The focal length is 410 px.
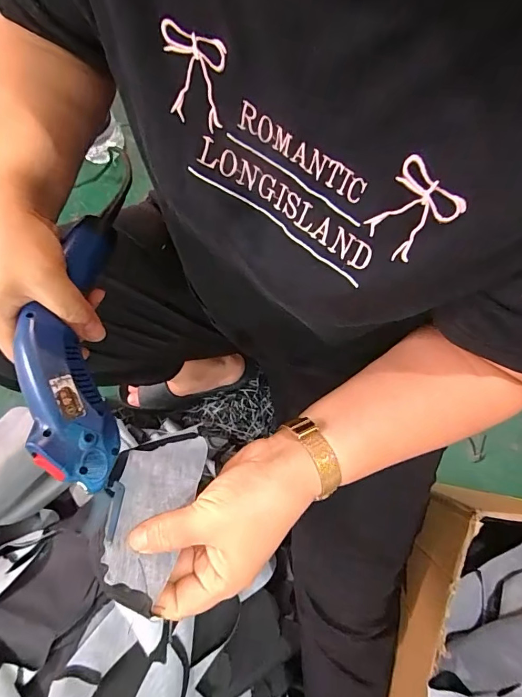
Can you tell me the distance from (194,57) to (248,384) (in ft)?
1.906

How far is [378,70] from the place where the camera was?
179mm

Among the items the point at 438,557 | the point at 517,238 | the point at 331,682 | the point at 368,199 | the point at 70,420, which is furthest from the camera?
the point at 331,682

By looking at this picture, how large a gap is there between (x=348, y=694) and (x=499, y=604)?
0.758ft

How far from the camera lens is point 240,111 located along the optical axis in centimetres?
22.7

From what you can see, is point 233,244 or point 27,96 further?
point 27,96

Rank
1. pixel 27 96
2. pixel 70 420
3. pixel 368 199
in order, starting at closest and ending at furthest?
1. pixel 368 199
2. pixel 70 420
3. pixel 27 96

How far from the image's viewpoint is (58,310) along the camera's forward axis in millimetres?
285

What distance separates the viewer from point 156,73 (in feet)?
0.743

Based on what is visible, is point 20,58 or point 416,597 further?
point 416,597

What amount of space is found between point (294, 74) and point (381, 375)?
0.645 feet

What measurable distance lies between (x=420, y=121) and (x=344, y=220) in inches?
2.31

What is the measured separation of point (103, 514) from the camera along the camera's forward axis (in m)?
0.261

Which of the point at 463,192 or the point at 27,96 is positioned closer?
the point at 463,192

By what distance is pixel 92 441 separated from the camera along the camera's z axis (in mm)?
261

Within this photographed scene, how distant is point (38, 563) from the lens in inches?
23.86

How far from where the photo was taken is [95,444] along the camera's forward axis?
0.858 feet

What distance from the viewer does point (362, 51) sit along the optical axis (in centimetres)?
17.9

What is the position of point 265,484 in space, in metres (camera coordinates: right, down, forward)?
(0.003, 0.085, 0.255)

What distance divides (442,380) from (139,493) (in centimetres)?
22.6

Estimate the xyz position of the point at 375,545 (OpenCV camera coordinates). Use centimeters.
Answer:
(12.9, 22.3, 45.8)

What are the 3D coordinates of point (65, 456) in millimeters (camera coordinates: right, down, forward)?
(-121, 67, 253)

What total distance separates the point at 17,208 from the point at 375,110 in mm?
241
